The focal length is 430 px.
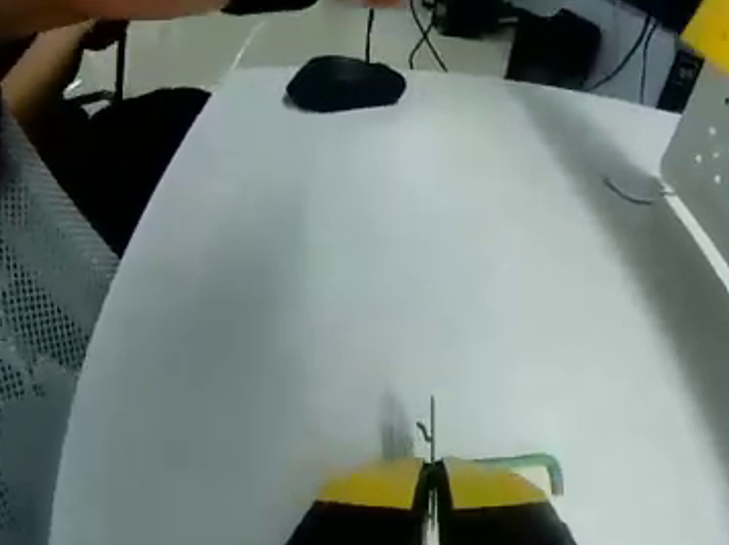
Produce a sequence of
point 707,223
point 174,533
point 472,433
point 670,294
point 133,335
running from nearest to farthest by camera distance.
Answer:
point 174,533
point 472,433
point 133,335
point 670,294
point 707,223

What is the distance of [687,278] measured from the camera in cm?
22.2

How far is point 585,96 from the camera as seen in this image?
0.41m

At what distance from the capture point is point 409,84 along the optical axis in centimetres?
38.6

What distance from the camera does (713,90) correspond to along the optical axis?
212 millimetres

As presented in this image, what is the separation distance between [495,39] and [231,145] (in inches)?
139.68

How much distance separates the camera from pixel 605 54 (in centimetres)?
190.1

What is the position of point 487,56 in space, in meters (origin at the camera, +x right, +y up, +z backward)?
(0.882, 1.633, -2.862)

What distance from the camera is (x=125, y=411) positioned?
15.7cm

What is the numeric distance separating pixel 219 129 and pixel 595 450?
0.32m

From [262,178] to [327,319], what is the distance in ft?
0.39

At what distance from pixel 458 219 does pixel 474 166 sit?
0.07 m

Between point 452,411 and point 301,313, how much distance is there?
8.1 cm

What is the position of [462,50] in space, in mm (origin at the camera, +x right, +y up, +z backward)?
(708, 1704, -2928)

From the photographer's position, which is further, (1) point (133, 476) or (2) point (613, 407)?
(2) point (613, 407)

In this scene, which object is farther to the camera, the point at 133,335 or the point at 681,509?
the point at 133,335

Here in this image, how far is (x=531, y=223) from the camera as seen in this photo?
252mm

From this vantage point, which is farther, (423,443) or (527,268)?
(527,268)

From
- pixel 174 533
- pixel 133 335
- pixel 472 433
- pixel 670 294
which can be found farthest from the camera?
pixel 670 294

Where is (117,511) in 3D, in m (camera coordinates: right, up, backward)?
(-0.098, -0.091, -0.127)

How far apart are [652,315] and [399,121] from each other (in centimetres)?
23.6

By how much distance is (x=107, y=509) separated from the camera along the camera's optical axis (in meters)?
0.13

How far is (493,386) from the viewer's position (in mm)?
174
